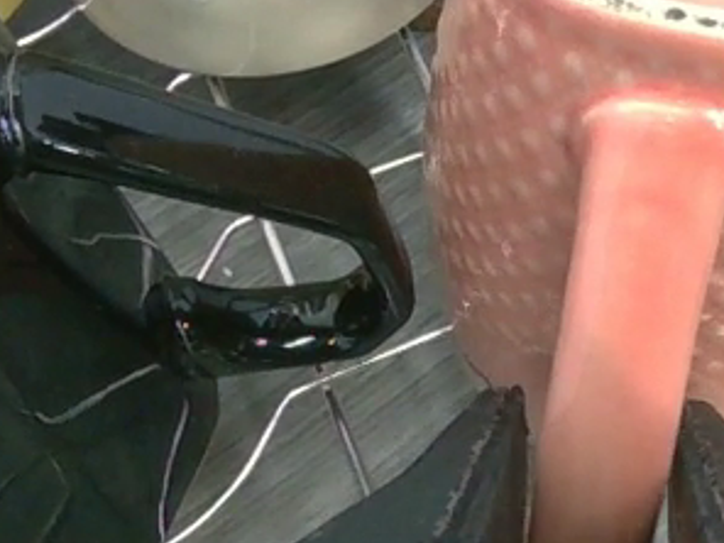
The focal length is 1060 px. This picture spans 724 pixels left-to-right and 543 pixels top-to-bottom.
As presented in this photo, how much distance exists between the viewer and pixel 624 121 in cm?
10.2

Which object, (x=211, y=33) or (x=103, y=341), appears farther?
(x=211, y=33)

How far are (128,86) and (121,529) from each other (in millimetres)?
75

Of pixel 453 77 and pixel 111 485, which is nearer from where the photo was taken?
pixel 453 77

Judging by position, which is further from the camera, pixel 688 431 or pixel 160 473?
pixel 160 473

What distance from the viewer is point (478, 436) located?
124mm

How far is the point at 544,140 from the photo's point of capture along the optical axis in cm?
11.3

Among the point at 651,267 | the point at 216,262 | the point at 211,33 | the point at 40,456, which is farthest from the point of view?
the point at 216,262

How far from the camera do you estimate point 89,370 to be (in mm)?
158

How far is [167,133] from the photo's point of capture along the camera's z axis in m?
0.140

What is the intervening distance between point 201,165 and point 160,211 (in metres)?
0.136

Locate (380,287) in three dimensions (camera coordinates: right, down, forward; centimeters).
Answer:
(0.4, 0.3, 17.3)

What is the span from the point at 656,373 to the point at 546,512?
2.2 centimetres

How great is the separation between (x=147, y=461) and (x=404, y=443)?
0.075m

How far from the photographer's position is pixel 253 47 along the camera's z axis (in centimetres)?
22.3

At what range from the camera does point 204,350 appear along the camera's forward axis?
18.0 centimetres

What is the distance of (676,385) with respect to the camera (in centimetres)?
10.9

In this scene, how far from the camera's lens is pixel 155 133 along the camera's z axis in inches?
5.49

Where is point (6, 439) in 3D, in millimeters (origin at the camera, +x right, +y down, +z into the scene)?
(-43, 21, 146)

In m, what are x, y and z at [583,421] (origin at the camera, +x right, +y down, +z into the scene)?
(0.024, 0.016, 0.111)

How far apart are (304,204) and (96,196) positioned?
0.027m

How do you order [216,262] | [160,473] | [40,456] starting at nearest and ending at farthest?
[40,456]
[160,473]
[216,262]

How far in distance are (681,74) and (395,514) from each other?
50mm
